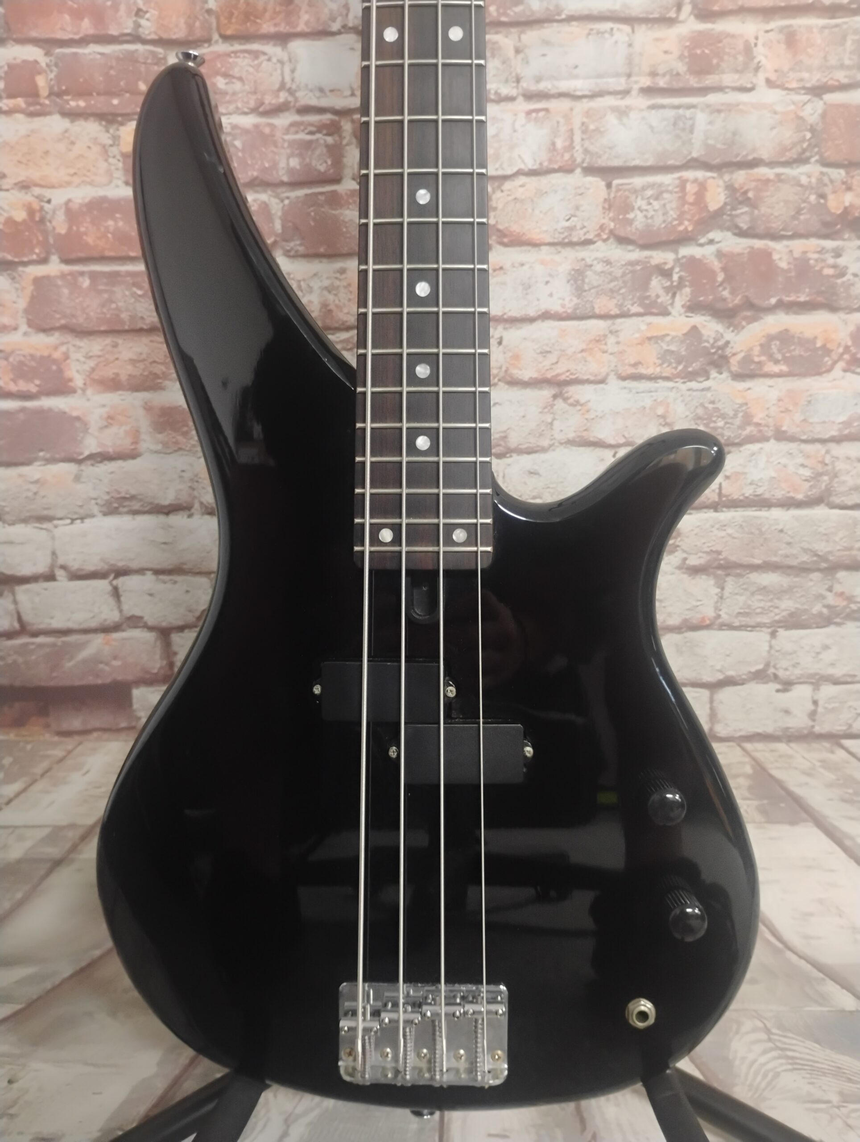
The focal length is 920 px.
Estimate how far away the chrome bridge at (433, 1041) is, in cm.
44.3
